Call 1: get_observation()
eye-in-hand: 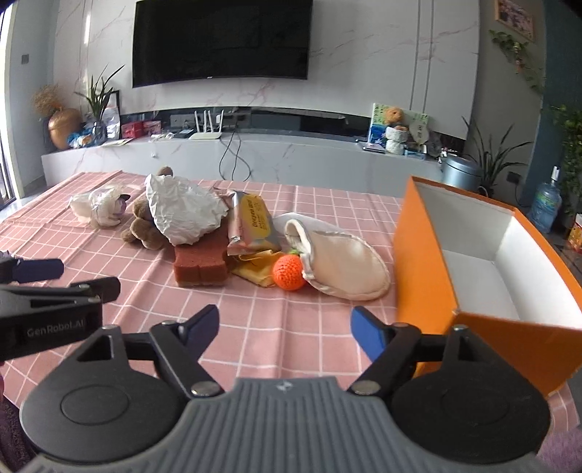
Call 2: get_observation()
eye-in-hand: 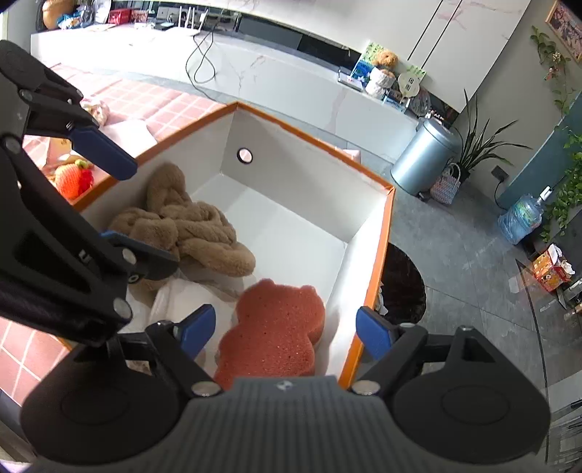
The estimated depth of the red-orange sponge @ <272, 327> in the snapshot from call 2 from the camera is 0.21 m.
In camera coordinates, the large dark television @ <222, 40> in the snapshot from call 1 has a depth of 1.28 m.
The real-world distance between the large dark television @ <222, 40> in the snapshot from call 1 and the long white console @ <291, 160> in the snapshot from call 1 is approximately 0.90 m.
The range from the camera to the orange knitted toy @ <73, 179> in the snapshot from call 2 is 0.25 m.
